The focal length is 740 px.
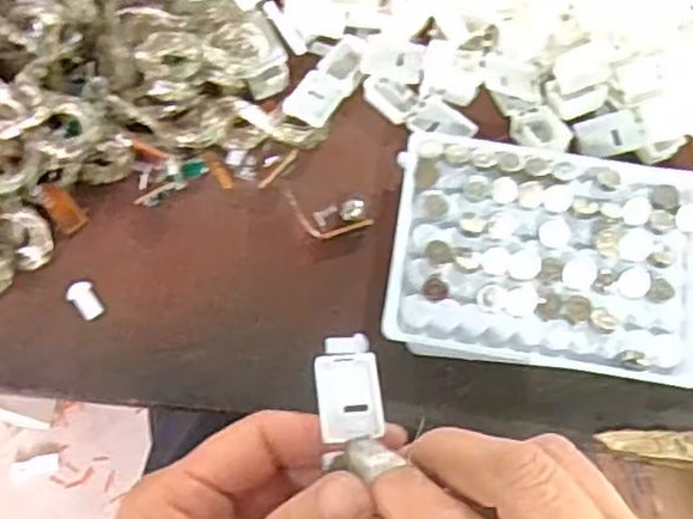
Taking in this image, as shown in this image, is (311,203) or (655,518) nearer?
(311,203)

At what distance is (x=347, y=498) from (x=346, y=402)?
0.111 feet

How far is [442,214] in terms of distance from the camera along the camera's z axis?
317 millimetres

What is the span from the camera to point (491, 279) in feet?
1.018

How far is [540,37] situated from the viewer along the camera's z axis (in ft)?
1.156

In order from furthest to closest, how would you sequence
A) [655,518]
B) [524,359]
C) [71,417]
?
[71,417] > [655,518] > [524,359]

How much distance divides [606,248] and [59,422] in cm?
89.3

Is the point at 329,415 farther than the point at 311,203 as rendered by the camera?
No

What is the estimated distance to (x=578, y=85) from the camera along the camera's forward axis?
0.350 m

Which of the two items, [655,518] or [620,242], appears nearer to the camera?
[620,242]

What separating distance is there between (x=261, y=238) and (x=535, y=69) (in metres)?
0.153

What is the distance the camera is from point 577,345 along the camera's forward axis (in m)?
0.305

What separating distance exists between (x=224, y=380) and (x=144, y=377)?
3.3 centimetres

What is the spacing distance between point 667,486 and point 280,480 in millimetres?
736

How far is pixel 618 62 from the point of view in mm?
347

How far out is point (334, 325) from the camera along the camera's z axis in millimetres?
323

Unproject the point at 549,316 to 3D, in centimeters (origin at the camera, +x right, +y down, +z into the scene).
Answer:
(8.3, 2.3, 30.3)

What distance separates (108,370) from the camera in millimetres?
312

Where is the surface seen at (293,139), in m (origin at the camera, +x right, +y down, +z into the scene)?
(-0.024, -0.055, 0.341)

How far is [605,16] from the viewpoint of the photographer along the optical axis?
0.349 m

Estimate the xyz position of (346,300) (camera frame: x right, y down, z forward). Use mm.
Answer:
(0, 18, 328)

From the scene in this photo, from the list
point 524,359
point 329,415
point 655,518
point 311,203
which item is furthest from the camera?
point 655,518

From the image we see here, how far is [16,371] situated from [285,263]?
12.4 centimetres
